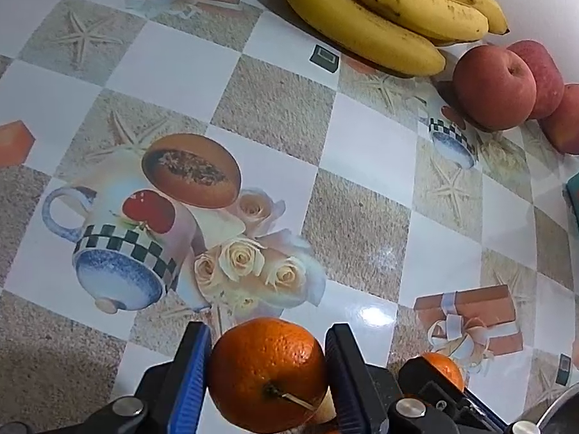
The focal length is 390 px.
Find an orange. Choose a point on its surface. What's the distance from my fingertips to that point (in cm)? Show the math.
Where the fingertips would meet: at (262, 332), depth ≈ 13.1 cm
Orange: at (261, 361), depth ≈ 10.4 cm
Ahead = object depth - fingertip depth = 10.4 - 13.1 = -2.7 cm
Right of the fingertips ≈ 0.0 cm
Down from the fingertips ≈ 0.1 cm
Total distance = √(ahead² + right² + down²) = √((-2.7)² + 0.0² + 0.1²) = 2.7 cm
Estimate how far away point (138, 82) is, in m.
0.210
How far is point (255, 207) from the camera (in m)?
0.207
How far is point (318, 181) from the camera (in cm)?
22.3
